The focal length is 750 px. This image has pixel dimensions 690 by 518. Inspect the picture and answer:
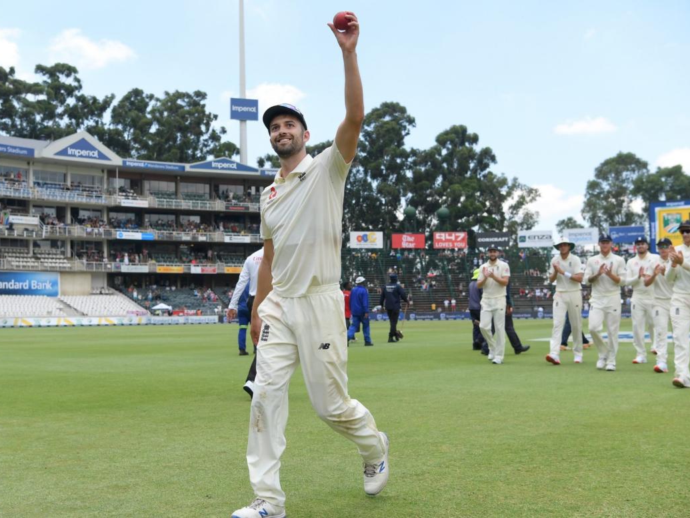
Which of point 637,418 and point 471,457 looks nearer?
point 471,457

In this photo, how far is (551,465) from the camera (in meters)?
5.45

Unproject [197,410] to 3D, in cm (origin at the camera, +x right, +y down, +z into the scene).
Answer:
(-169, 173, 859)

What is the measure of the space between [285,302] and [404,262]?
2323 inches

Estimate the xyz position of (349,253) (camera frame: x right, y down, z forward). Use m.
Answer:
(0.35, -0.44, 66.13)

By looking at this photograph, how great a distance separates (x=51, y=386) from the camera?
442 inches

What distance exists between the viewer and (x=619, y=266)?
43.4 ft

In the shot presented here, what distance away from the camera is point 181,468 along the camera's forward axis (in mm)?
5530

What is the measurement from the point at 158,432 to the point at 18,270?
53.0 meters

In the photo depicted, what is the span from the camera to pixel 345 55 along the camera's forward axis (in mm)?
4199

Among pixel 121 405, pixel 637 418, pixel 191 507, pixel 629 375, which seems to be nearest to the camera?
pixel 191 507

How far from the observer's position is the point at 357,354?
18.1 metres

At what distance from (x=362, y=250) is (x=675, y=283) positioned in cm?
5618

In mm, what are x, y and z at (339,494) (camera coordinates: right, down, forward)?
(-34, 1507, 4816)

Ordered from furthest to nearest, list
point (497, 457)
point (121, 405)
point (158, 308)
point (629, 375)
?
point (158, 308) → point (629, 375) → point (121, 405) → point (497, 457)

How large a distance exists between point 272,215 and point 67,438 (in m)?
3.46

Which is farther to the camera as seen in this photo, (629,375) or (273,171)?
(273,171)

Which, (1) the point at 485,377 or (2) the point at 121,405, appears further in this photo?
(1) the point at 485,377

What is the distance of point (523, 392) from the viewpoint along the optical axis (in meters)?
9.75

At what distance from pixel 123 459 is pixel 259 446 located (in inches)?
79.0

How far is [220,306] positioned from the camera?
5893 cm

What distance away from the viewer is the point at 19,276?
180 ft

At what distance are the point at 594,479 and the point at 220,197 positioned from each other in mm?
65904
